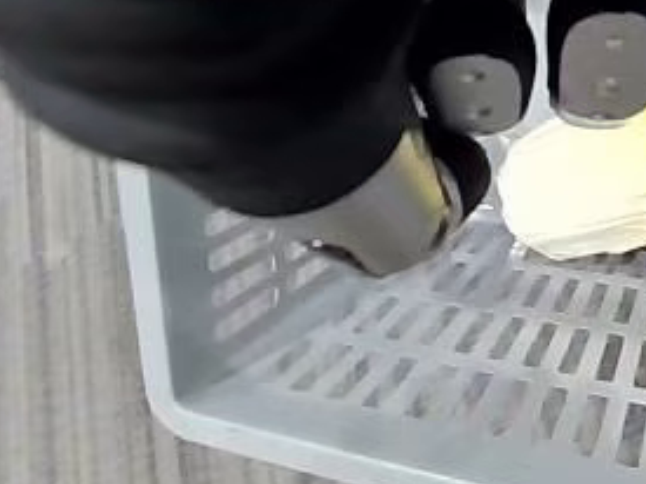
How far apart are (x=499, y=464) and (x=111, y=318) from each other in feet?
2.22

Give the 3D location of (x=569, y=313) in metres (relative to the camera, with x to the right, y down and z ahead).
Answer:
(0.110, 0.033, 0.312)

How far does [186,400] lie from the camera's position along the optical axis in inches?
11.56

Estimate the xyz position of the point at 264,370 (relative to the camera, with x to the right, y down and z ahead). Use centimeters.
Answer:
(-2.2, 5.1, 30.7)

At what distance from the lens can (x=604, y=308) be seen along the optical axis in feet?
1.04

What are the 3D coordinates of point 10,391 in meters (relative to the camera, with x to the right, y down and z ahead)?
(-0.337, 0.160, 0.912)

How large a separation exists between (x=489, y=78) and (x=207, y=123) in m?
0.04

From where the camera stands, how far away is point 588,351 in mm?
291

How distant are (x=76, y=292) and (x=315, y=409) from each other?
2.196 ft

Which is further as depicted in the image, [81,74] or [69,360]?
[69,360]

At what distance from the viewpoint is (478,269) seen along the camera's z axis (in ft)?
1.16

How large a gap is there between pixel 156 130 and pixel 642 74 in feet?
0.20

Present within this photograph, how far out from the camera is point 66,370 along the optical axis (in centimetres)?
88.0

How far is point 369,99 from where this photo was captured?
7.5cm

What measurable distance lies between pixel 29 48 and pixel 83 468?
2.757 feet

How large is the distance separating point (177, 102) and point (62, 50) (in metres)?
0.01

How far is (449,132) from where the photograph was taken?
112mm

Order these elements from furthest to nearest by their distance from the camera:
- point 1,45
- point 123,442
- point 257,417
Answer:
point 123,442 > point 257,417 > point 1,45

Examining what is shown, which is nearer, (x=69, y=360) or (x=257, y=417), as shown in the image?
(x=257, y=417)

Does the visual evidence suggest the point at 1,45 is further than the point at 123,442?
No

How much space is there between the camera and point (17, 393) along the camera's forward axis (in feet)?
2.98

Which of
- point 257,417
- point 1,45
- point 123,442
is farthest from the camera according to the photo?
point 123,442

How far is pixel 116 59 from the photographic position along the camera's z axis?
63 millimetres
